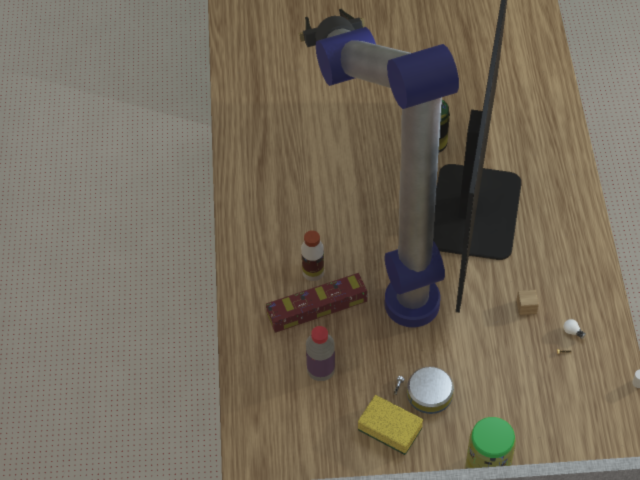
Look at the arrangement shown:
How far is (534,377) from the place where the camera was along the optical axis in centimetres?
259.5

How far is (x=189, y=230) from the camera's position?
12.993ft

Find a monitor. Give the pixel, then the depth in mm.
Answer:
[492,190], 2838 mm

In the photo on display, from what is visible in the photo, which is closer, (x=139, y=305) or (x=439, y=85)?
(x=439, y=85)

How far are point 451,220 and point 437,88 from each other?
0.68 metres

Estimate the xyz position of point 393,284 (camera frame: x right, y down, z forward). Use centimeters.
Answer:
(13.7, 8.3, 259.6)

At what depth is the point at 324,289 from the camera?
2.67m

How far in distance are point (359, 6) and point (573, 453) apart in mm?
1185

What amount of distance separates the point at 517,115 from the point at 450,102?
146 mm

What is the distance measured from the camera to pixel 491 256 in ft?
9.00

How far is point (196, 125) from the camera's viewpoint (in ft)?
13.73

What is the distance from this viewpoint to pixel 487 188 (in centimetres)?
284.1

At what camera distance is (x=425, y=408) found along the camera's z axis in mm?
2535

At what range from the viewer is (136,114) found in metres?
4.22

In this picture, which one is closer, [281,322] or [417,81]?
[417,81]

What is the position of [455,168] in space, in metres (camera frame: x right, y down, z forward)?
(0.280, -0.148, 2.873)

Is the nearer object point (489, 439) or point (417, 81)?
point (417, 81)

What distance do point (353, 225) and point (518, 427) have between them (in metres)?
0.55

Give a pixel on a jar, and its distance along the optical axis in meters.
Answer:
[490,444], 2.370 meters
